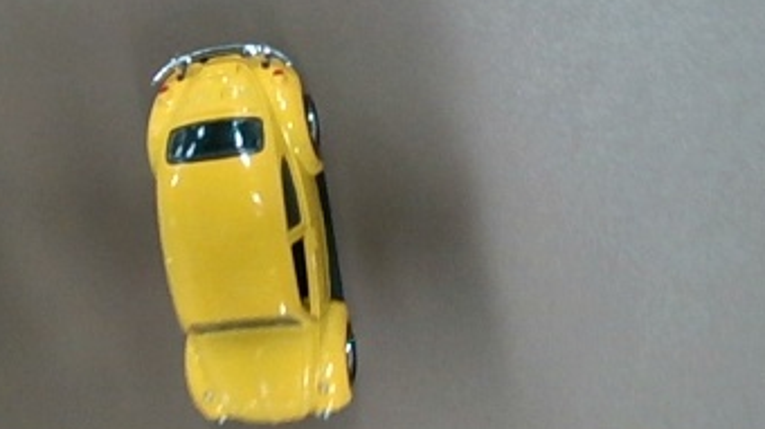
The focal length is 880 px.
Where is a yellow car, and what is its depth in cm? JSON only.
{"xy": [246, 234], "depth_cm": 21.9}
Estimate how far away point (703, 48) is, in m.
0.229
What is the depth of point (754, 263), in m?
0.235
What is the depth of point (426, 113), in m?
0.244
